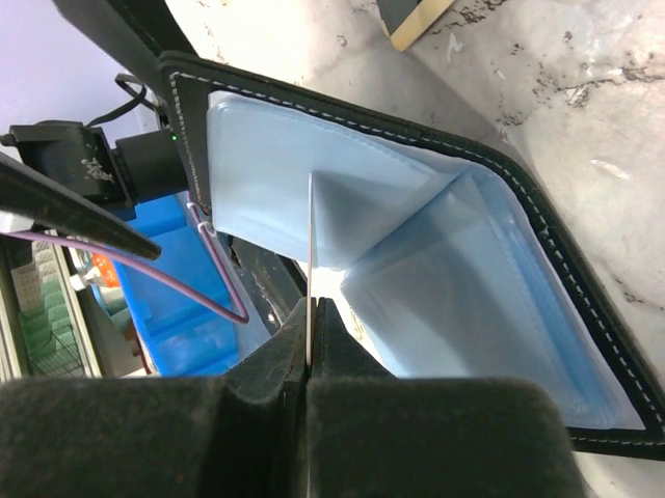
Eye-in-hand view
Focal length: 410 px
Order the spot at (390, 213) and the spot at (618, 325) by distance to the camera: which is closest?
The spot at (618, 325).

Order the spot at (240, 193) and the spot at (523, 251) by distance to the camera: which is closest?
The spot at (523, 251).

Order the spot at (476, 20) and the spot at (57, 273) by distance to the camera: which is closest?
The spot at (476, 20).

